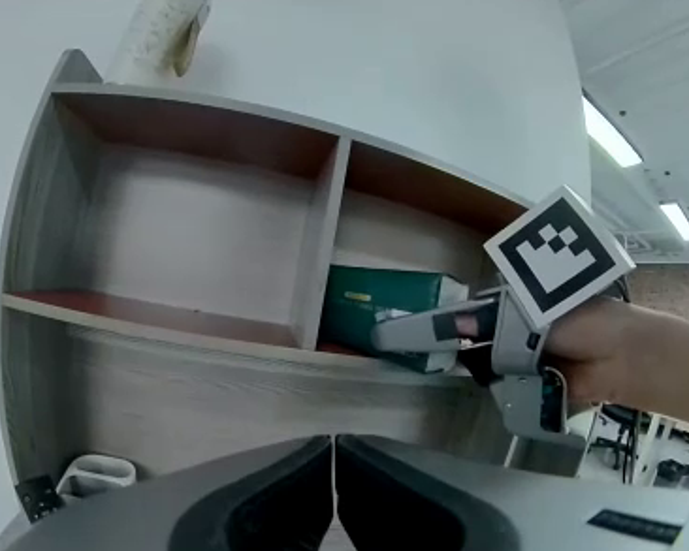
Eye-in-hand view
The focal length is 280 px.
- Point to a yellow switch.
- I don't see a yellow switch.
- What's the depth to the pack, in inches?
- 9.9 inches
